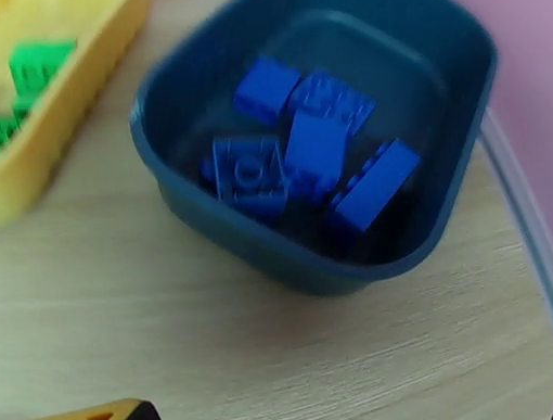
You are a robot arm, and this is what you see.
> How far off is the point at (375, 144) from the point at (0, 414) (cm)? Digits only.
28.6
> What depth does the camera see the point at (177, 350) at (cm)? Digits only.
21.9
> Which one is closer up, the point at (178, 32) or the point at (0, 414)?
point at (0, 414)
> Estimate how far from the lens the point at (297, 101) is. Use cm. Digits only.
27.7
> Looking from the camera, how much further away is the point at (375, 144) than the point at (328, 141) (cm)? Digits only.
4.6
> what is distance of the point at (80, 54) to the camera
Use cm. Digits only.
21.5
